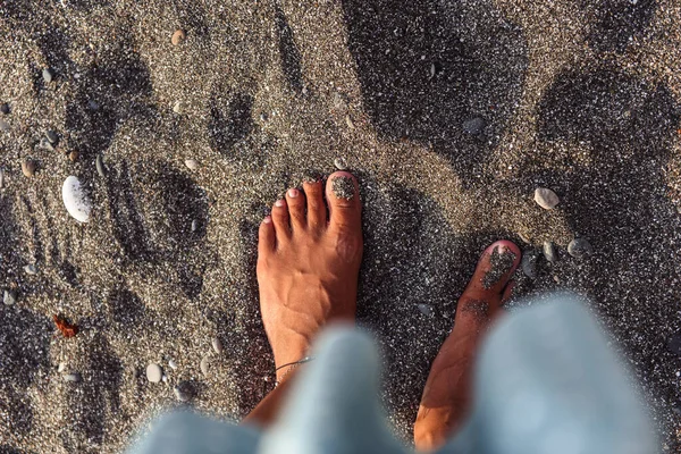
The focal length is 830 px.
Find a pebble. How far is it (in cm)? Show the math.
Location: (76, 200)
Edge pixels: (67, 178), (85, 221)
Span in pixels = √((85 - 67)² + (221 - 178)²) = 47 px
Physical span ≈ 4.5 cm
Distance = focal length · physical span / span in pixels = 830 · 4.5 / 47 = 79.5 cm
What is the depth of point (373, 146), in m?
0.773
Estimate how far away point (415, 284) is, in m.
0.785
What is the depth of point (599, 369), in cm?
52.3
